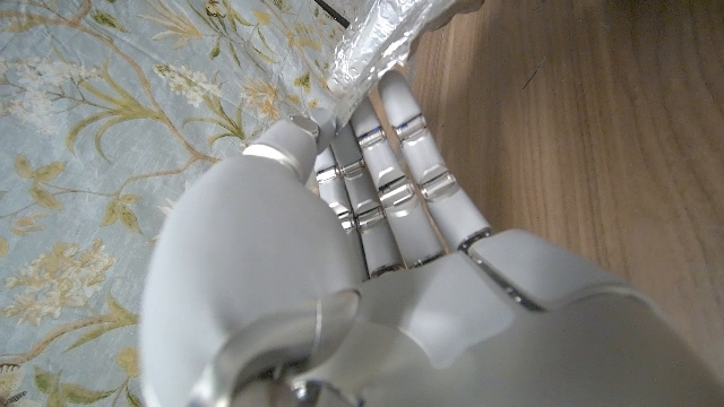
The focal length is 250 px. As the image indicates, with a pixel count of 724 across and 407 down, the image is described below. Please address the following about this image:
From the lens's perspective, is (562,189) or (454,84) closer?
(562,189)

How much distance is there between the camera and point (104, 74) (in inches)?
15.15

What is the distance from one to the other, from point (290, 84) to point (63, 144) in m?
0.422

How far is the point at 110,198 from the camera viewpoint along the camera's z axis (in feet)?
1.151

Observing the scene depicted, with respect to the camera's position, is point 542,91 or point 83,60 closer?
point 542,91

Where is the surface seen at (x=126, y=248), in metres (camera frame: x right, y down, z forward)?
(-0.322, 0.049, 0.351)

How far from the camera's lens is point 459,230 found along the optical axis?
3.60 inches

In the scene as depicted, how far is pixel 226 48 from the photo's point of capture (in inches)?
21.25

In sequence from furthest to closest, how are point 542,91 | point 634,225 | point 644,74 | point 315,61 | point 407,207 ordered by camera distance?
point 315,61, point 542,91, point 644,74, point 634,225, point 407,207

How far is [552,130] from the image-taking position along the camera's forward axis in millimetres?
251

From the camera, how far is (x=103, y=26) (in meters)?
0.403

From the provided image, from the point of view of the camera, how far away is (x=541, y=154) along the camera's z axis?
252mm

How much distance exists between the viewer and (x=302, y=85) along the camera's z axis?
2.129ft

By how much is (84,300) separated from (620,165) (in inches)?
22.81

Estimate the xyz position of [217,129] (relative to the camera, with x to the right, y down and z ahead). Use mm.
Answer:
(-265, -141, 480)

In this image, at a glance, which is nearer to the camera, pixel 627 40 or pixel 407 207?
pixel 407 207

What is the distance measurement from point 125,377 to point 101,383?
2.2 cm

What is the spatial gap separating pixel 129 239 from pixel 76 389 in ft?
0.550

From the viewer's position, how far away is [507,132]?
0.289m

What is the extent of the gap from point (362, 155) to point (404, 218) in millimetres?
35

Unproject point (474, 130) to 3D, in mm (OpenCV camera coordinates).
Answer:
(153, -94, 326)

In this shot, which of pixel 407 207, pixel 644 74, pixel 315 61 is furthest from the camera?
pixel 315 61

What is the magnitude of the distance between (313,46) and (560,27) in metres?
0.583
